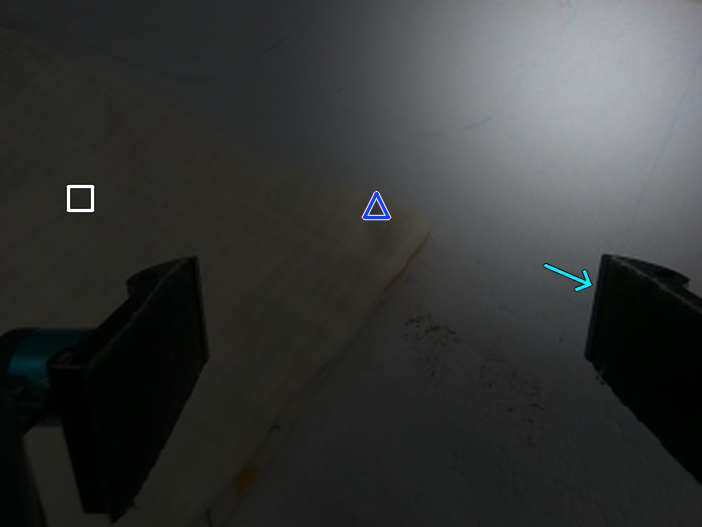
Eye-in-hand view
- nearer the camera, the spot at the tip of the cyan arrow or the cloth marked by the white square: spot at the tip of the cyan arrow
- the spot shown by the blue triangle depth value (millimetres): 189
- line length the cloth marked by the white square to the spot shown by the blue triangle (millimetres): 125
